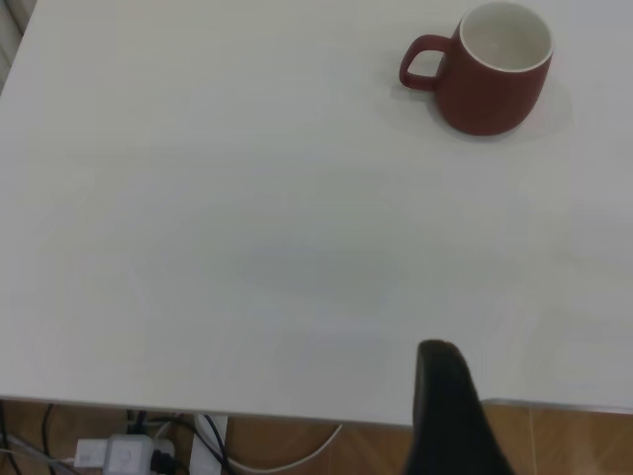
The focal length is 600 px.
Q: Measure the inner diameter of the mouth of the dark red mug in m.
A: 0.07m
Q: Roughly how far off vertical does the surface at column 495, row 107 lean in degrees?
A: 1 degree
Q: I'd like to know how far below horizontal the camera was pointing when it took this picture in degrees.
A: 64 degrees
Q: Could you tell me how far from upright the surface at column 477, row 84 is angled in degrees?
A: 0 degrees
